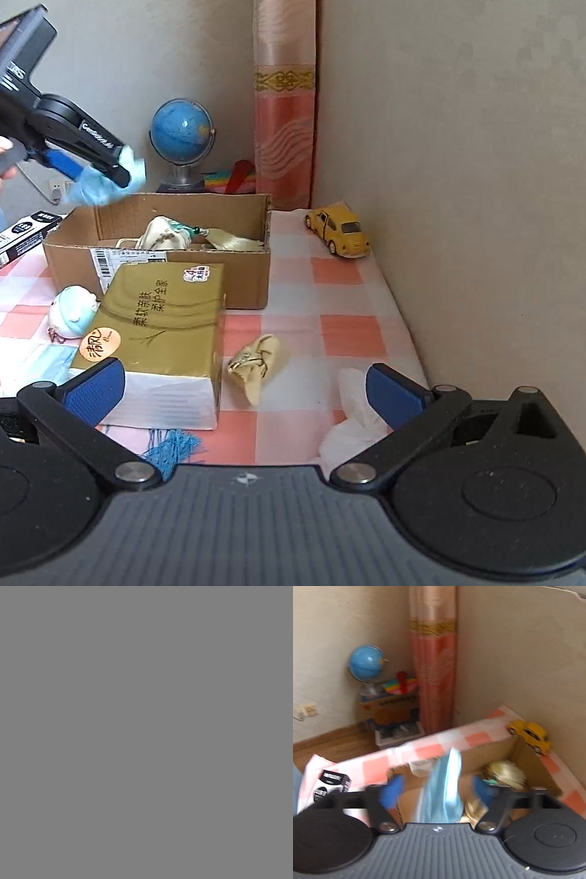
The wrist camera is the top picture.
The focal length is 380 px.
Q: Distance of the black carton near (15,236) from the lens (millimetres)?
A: 469 mm
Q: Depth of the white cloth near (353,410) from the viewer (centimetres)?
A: 22.8 cm
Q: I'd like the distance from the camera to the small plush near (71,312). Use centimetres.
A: 30.2 cm
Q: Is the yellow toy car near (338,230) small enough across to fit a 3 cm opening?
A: No
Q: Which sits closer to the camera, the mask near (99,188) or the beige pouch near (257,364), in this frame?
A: The beige pouch
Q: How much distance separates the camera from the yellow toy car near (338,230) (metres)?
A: 0.441 m
